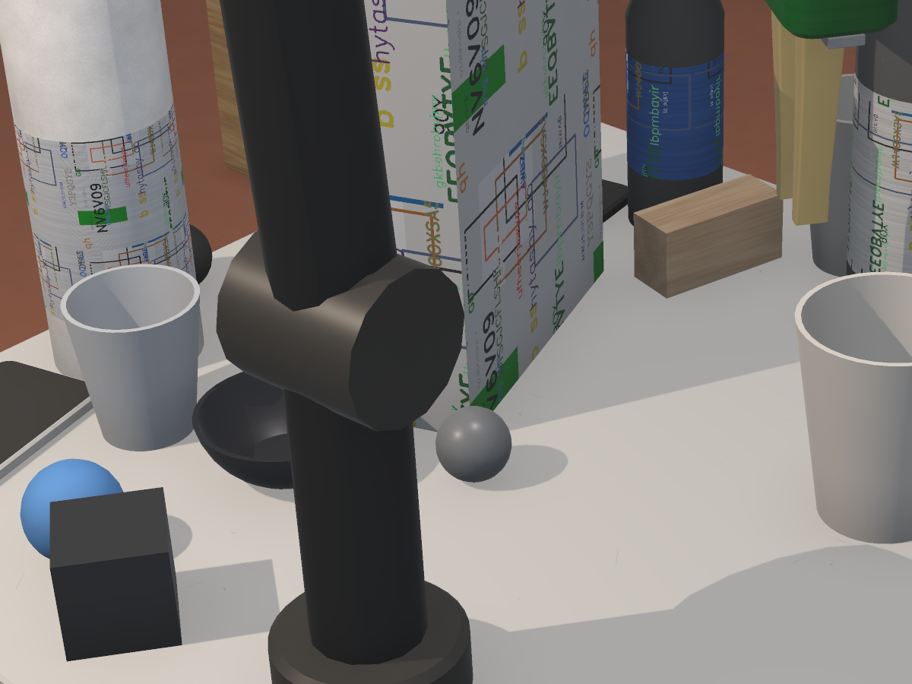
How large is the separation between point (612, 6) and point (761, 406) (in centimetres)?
245.7

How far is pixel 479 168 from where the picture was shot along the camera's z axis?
1132mm

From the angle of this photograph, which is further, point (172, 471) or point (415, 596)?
point (172, 471)

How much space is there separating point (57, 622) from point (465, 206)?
292 millimetres

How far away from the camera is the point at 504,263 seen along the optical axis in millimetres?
1187

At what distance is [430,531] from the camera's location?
1.116 metres

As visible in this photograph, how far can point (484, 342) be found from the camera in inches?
46.47

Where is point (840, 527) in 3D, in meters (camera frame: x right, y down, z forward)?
(0.192, 0.092, 1.093)

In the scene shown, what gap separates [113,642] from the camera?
40.91 inches

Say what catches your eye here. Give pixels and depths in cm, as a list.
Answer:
- cup (139, 362): 115.7 cm
- ball (473, 444): 112.7 cm

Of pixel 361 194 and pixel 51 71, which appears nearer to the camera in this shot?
pixel 361 194

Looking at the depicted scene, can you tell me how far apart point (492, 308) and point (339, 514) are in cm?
27.7

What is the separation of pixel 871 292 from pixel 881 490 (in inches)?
4.01

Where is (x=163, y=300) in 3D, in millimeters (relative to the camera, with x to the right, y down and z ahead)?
(-161, -23, 1210)

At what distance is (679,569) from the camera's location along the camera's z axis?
107.7cm

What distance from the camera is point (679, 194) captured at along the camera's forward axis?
4.459 ft

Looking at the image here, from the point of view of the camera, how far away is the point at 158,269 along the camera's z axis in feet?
3.949
